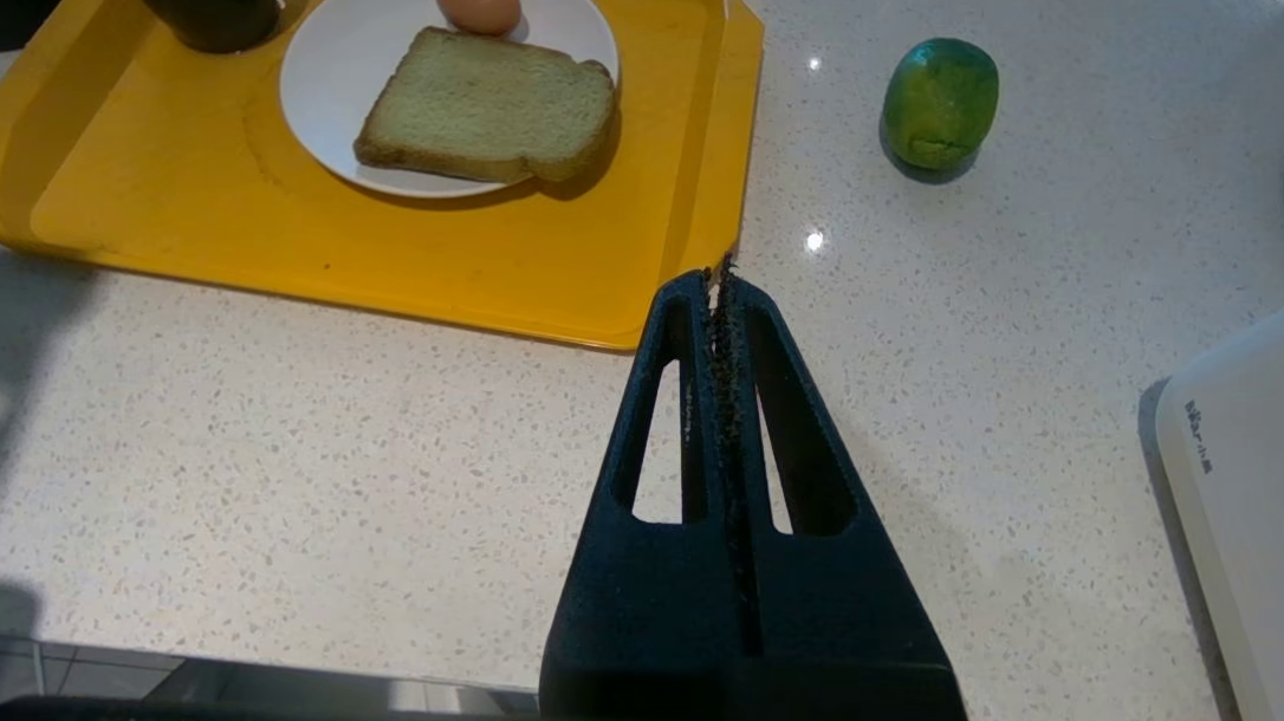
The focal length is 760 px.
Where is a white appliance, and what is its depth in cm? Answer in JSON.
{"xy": [1272, 419], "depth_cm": 30.1}
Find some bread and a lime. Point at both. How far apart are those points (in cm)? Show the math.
Bread: at (488, 111), depth ~ 43.0 cm
Lime: at (946, 84), depth ~ 41.6 cm
Difference across the image ~ 25.5 cm
Depth difference = 43.0 - 41.6 = 1.4 cm
Total distance = sqrt(difference across the image**2 + depth difference**2) = sqrt(25.5**2 + 1.4**2) = 25.5 cm
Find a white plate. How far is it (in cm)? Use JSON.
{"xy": [347, 49], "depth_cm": 47.2}
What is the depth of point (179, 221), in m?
0.423
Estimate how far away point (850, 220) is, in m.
0.441
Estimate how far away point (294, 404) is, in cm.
37.7
